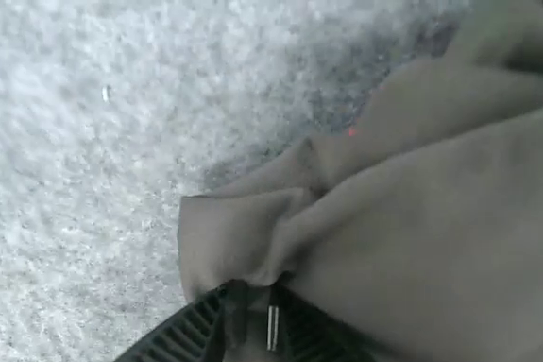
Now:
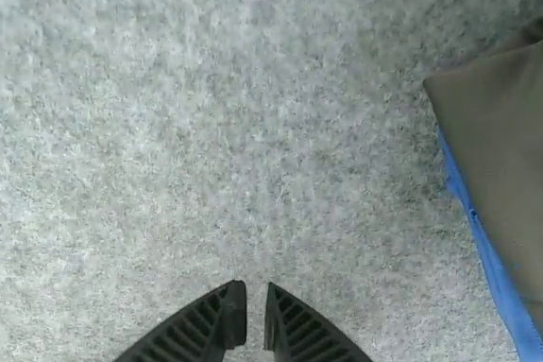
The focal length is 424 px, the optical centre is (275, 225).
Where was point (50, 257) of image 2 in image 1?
out of view
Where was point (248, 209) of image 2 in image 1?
[8, 344]
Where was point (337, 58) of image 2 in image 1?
[61, 175]
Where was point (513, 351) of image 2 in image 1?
out of view
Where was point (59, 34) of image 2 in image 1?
out of view
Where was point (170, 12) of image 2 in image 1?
out of view
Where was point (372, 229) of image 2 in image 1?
out of view
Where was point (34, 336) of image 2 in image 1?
out of view
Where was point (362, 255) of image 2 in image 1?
out of view
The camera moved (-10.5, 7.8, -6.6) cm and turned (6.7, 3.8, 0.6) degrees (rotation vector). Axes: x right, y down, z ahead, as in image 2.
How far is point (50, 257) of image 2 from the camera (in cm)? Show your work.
Match in image 1: out of view, so can't triangulate
Depth: about 23.7 cm
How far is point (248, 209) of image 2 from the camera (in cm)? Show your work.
Match in image 1: (8, 344)
Lens distortion: small
With the camera's turn undone = (8, 344) rotated by (-6.7, -3.8, -0.6) degrees = (-44, 410)
Disparity in x = -44 - 248 = -292 px
Pixels from centre = -44 - 275 = -319 px
Depth = (focal length * move right - pixels from centre * move ahead) / disparity = (424 * (-10.5) - (-319) * (-6.6)) / (-292) = (-4452 - 2105.4) / (-292) = -6557.4 / (-292) = 22.5 cm
